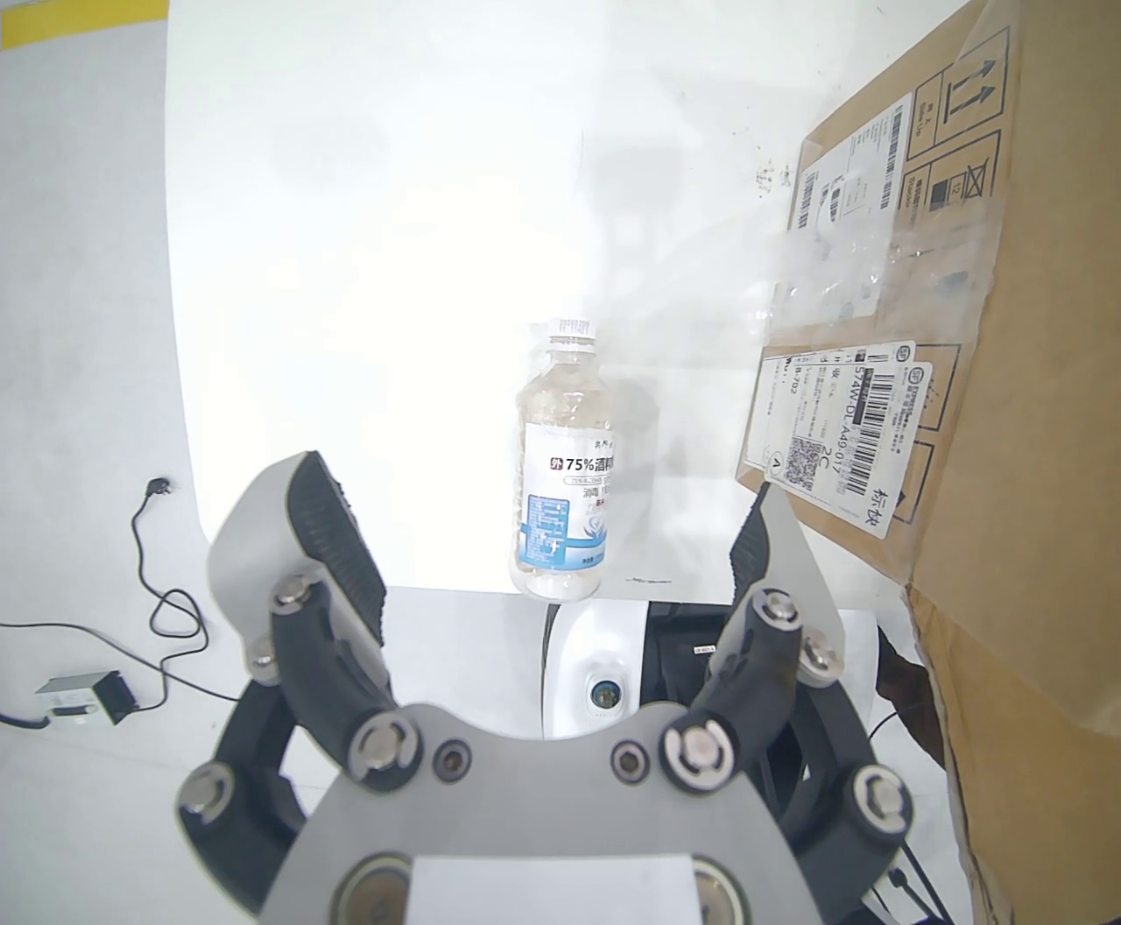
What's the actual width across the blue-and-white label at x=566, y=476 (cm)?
5.2 cm
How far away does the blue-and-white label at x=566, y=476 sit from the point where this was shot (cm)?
24.7 cm
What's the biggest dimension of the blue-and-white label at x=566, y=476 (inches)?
3.5 in
